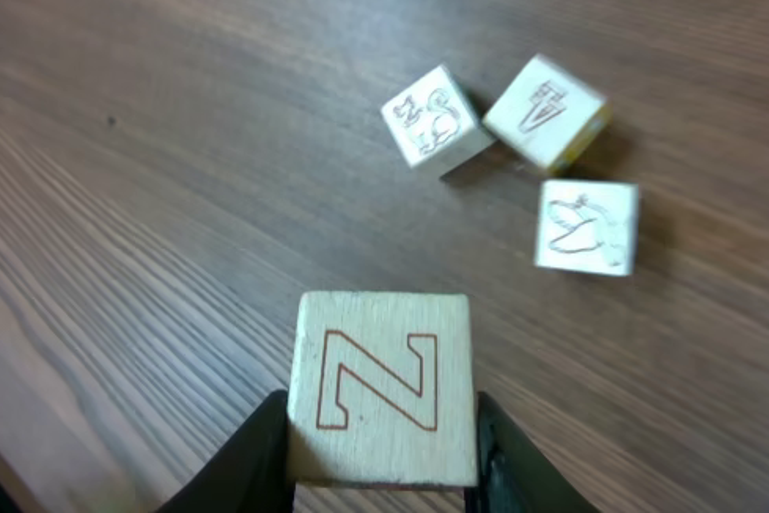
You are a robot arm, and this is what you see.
The cat cube at (587, 222): how wide? In centimeters, please. Answer: Approximately 3.1 centimetres.
Now find how far the bird cube at (549, 114) is from the cat cube at (587, 222). In centimeters, please. Answer: Approximately 3.9 centimetres.
